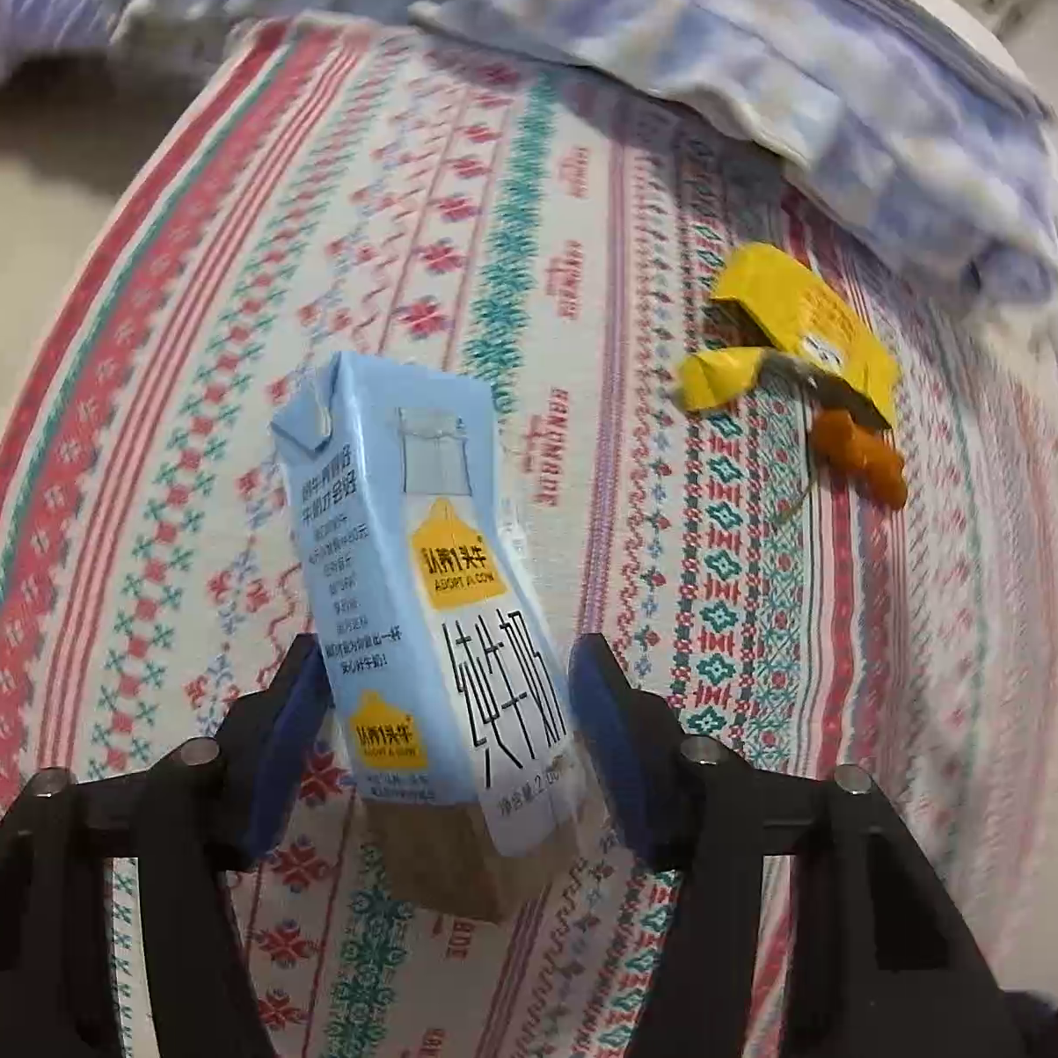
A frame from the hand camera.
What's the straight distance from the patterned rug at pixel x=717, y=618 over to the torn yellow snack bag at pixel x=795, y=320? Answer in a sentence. I get 4.9 in.
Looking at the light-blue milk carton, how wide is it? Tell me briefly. Just about 1.8 in.
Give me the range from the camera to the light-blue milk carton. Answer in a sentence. I'd estimate 3.8 in.
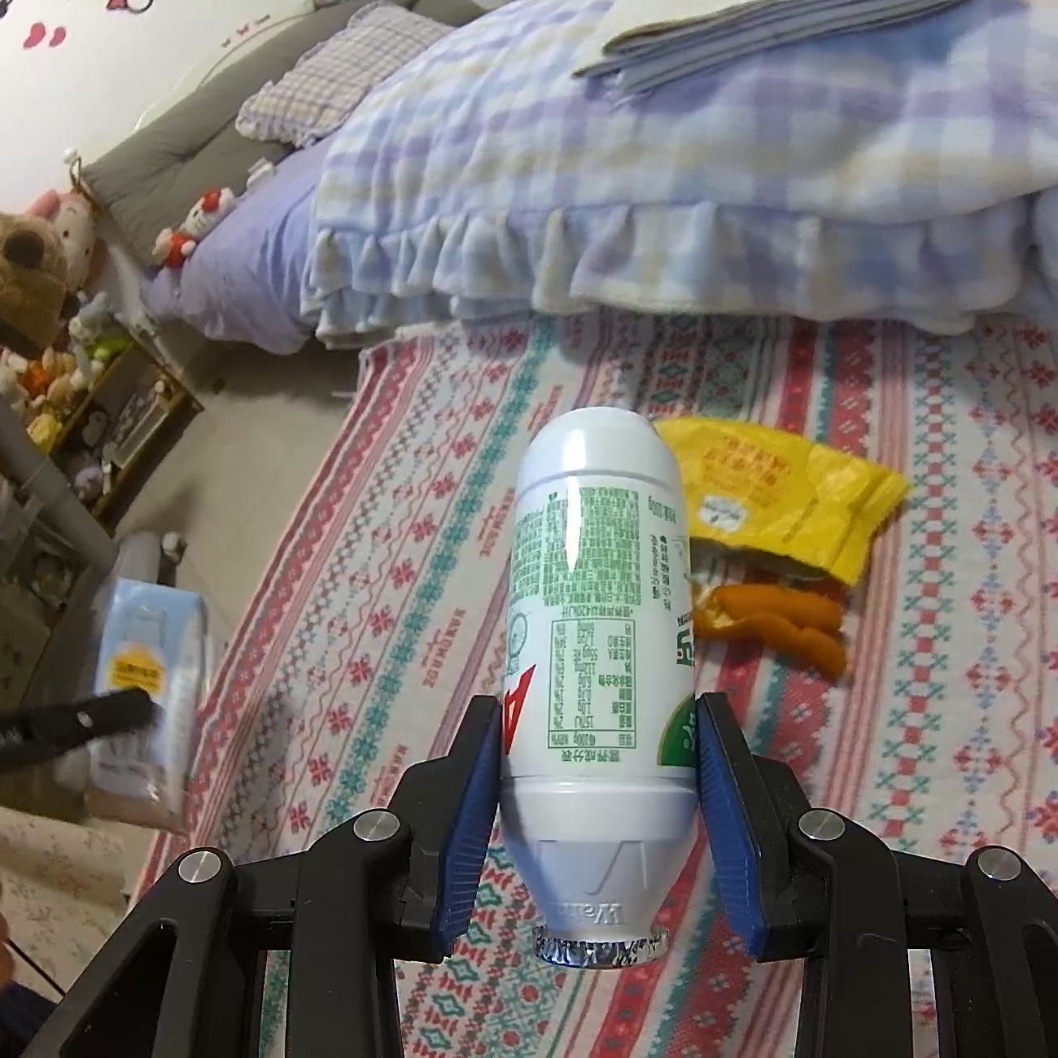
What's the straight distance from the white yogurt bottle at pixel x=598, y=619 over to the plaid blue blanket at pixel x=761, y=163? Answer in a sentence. I get 8.9 in.
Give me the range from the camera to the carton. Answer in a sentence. I'd estimate 8.6 in.
